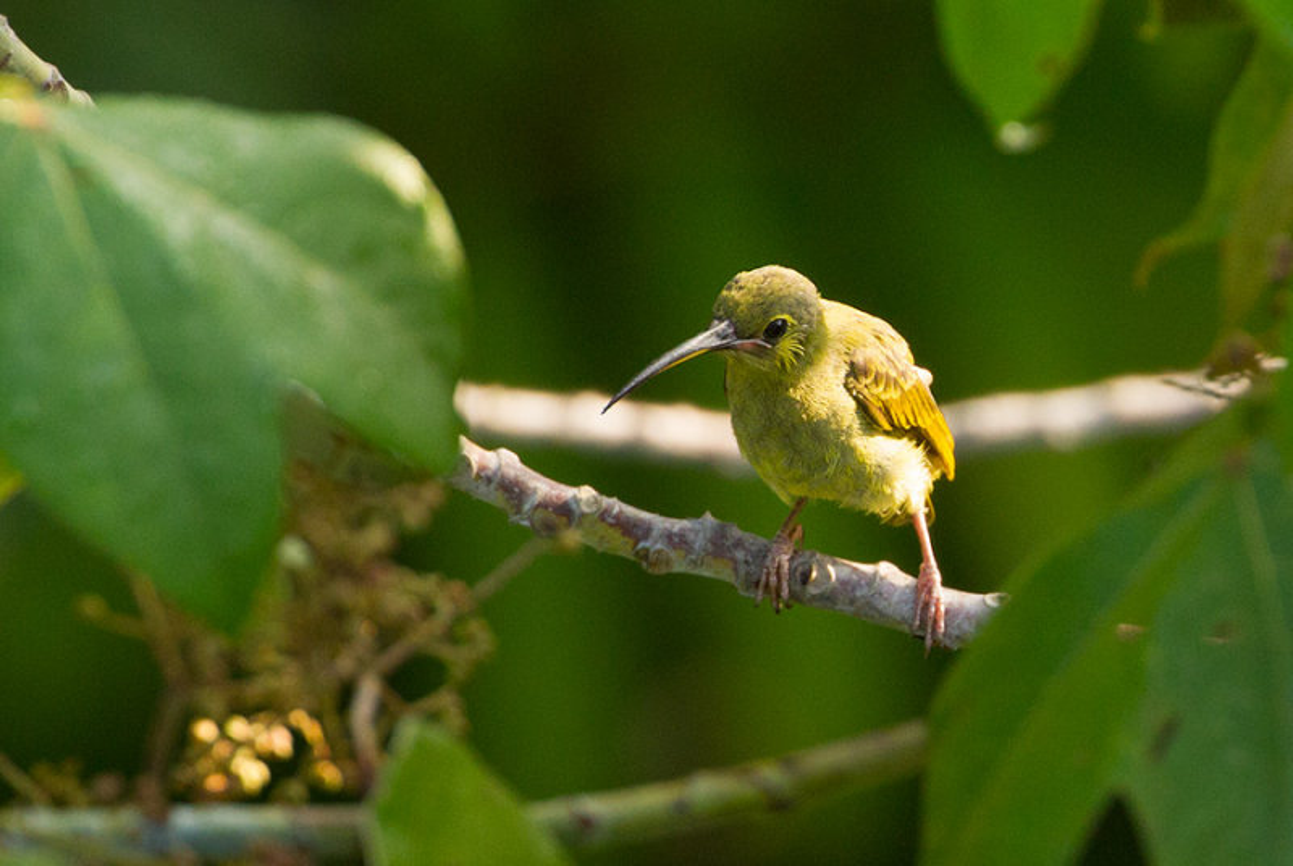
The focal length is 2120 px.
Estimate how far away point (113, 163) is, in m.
0.312
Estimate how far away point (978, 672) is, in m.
0.339
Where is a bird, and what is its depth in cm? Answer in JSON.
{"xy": [825, 417], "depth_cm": 48.1}
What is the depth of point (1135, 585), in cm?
33.7
